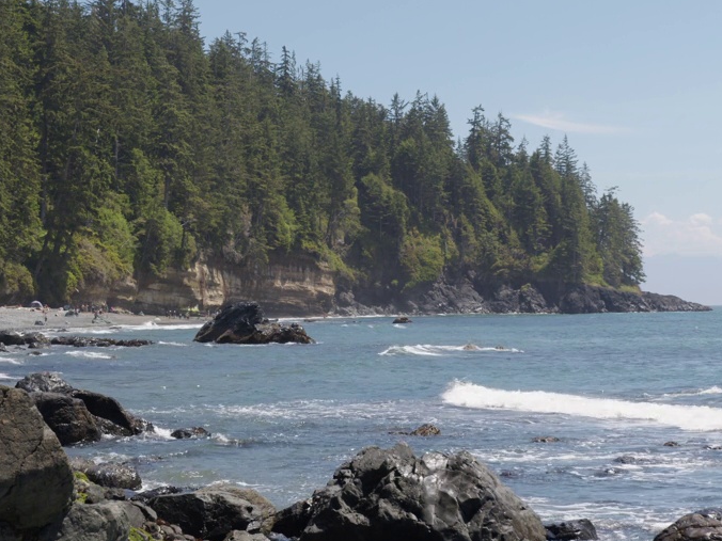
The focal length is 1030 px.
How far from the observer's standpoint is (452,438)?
27154 mm

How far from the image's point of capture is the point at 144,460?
2196cm

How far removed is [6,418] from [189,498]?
729 cm

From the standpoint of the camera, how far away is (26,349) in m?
51.7

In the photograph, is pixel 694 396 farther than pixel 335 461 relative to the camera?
Yes

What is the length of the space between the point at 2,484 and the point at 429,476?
8.47 meters

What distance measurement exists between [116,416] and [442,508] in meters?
13.3

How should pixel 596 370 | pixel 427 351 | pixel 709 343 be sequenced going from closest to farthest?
pixel 596 370
pixel 427 351
pixel 709 343

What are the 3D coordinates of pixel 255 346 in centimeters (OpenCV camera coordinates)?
(-655, 472, 6378)

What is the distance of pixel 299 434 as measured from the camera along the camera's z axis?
87.3 feet

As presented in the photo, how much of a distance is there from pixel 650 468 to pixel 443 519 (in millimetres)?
9872

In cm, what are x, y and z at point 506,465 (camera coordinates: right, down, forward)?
(320, 433, 2314)

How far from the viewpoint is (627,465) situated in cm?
2356

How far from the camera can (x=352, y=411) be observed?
32193 mm

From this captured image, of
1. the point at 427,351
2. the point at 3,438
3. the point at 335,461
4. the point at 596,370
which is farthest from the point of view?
the point at 427,351

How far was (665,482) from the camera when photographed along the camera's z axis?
21.6 metres

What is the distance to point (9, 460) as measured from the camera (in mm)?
8314

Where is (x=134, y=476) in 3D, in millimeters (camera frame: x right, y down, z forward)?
(-4223, 3845, 18817)

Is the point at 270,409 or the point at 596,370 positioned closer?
the point at 270,409

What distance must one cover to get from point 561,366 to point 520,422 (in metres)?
24.2

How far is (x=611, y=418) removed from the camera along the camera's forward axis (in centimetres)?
3331

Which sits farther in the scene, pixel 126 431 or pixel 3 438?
pixel 126 431

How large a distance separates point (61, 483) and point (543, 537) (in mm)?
8866
